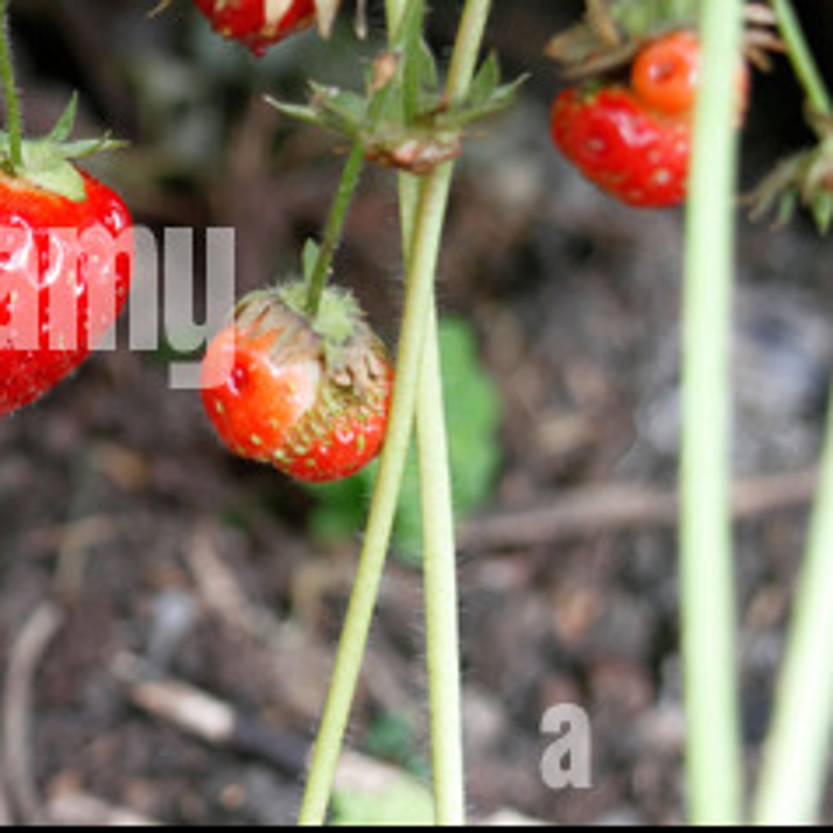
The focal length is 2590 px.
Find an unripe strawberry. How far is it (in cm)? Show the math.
Position in the image: (299, 386)
Edge pixels: (232, 320), (372, 456)
Size in the image = sqrt((372 - 232)^2 + (456 - 320)^2) = 195 px
Actual size: about 2.0 cm
Distance = focal length * actual size / size in the image = 2590 * 2.0 / 195 = 26.6 cm
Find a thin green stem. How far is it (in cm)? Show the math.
Position in the image: (383, 505)
Edge pixels: (313, 820), (446, 162)
Size in the image = sqrt((446 - 313)^2 + (820 - 162)^2) = 671 px
Actual size: about 6.3 cm
Distance = focal length * actual size / size in the image = 2590 * 6.3 / 671 = 24.3 cm
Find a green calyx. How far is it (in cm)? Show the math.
Position in the image: (404, 110)
Edge pixels: (278, 110), (512, 99)
Size in the image = sqrt((512 - 278)^2 + (110 - 99)^2) = 234 px
Actual size: about 2.2 cm
Distance = focal length * actual size / size in the image = 2590 * 2.2 / 234 = 24.4 cm
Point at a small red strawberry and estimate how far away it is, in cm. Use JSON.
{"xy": [1, 278], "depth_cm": 26.9}
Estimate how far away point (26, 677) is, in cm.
39.8
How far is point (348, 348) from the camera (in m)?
0.265
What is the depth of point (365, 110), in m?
0.244
